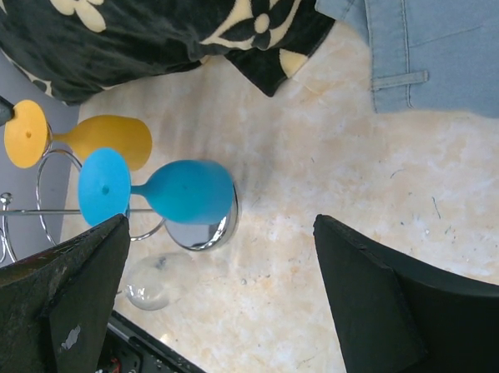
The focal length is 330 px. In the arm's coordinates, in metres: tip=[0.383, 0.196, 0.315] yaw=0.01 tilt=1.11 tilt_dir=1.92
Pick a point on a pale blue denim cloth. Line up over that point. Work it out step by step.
Pale blue denim cloth: at (429, 25)
Where the gripper would land: (363, 219)
Offset right in the picture ≈ 0.085 m
Offset up in the picture ≈ 0.206 m
Picture right, in the arm's axes = (cos(yaw), sin(yaw)) = (cos(0.01), sin(0.01)) = (1.000, 0.010)
Picture up, in the arm's axes = (-sin(yaw), cos(yaw)) = (-0.010, 1.000)
Move = offset right × picture right + offset up × picture up = 0.085 × (1.000, 0.010) + 0.206 × (-0.010, 1.000) = (0.083, 0.207) m
New position = tip + move = (0.383, 0.196) + (0.083, 0.207) = (0.466, 0.403) m
Length of the move = √(0.083² + 0.207²) = 0.223 m
Lined up already (within 0.02 m)? 0.223 ≥ 0.02, so no
